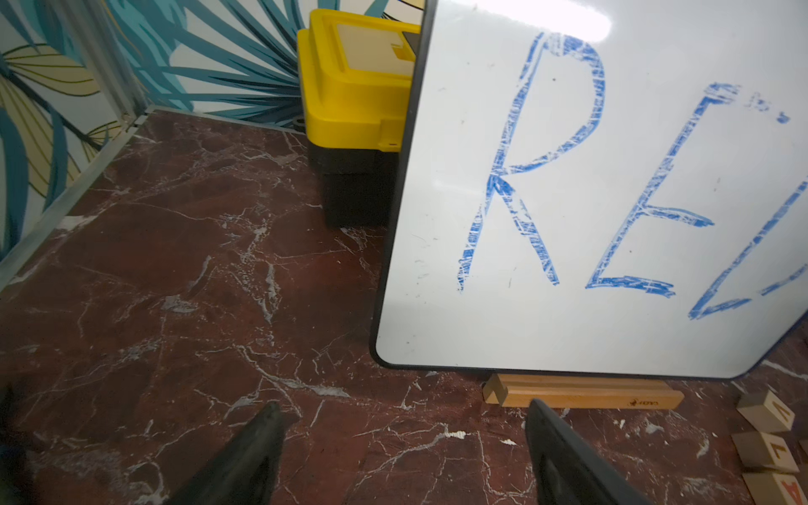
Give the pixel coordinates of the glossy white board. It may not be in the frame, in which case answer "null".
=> column 612, row 196
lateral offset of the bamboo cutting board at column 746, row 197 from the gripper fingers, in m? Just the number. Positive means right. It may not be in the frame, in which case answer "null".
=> null
